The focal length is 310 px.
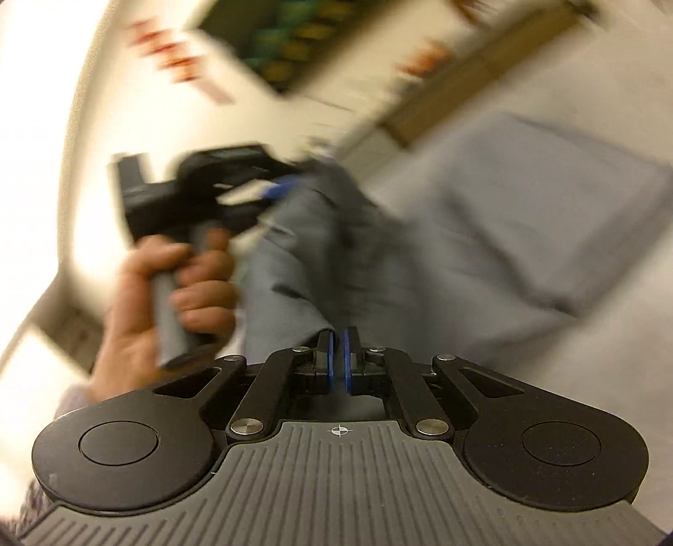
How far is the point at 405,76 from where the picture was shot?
133.9 cm

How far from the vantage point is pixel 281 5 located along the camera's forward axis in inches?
48.08

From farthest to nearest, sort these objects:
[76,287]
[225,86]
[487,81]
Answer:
1. [76,287]
2. [225,86]
3. [487,81]

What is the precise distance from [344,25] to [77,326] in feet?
17.274

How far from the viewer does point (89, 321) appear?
148.73 inches

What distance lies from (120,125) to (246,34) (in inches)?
56.80

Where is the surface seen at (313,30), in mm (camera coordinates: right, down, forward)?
(-160, -1286, 1321)

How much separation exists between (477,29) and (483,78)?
26.1 cm

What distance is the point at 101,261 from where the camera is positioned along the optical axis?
122.73 inches

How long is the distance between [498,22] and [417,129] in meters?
0.696

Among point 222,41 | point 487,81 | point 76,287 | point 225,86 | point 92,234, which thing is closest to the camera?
point 487,81

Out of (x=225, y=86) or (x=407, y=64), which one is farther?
(x=225, y=86)

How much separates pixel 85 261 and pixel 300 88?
3.748 m

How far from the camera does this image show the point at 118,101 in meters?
1.778

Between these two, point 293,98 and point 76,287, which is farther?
point 76,287

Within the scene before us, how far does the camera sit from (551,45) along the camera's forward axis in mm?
901

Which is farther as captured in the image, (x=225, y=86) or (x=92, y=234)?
(x=92, y=234)

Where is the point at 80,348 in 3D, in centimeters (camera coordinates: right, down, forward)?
(-404.4, 123.3, 342.8)

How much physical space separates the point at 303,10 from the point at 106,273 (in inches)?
151.48

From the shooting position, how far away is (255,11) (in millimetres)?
1249

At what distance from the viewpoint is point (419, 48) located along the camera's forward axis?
1382 mm

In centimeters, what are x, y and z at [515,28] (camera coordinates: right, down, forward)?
(76.1, -106.8, 91.1)

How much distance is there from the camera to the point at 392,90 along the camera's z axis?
4.473 feet
